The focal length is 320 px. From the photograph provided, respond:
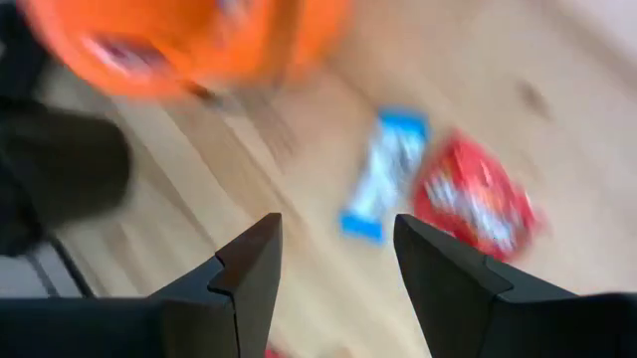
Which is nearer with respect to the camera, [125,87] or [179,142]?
[125,87]

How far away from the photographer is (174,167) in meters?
0.312

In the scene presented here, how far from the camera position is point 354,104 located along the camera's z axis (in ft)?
0.785

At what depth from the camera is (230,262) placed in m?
0.071

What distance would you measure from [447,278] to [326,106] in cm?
19.3

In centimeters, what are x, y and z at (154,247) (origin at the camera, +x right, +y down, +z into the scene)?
(-16.7, 7.2, 33.1)

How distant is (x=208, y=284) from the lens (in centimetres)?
6.2

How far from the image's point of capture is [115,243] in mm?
355

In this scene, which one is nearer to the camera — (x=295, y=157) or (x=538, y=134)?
(x=538, y=134)

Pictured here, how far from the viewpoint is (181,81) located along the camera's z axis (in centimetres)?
13.0

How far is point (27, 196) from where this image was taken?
0.772 ft

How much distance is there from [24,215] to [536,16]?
37.3cm

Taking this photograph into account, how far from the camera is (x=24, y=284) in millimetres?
437

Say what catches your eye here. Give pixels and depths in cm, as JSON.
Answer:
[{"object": "blue-and-white sweet", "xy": [383, 174], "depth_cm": 21.9}]

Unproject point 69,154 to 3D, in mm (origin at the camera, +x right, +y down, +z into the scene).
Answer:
(-212, -19, 273)

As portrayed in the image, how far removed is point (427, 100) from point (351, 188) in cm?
8.2

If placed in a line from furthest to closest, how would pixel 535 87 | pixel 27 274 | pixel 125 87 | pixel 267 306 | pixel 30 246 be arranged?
pixel 27 274, pixel 30 246, pixel 535 87, pixel 125 87, pixel 267 306

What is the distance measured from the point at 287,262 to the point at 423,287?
19.8cm
